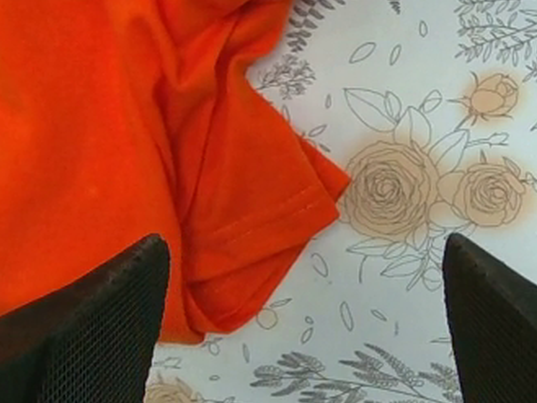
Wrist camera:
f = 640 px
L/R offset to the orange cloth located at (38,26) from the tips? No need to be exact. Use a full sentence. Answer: The TCP must translate sideways to align with the orange cloth located at (38,26), by 0.10 m left.
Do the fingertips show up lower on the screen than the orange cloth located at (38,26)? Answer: Yes.
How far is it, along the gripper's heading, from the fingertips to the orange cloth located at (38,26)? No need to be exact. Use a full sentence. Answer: Projected onto the approach axis, the distance from the fingertips to the orange cloth located at (38,26) comes to 0.11 m.
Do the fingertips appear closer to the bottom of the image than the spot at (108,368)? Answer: No.
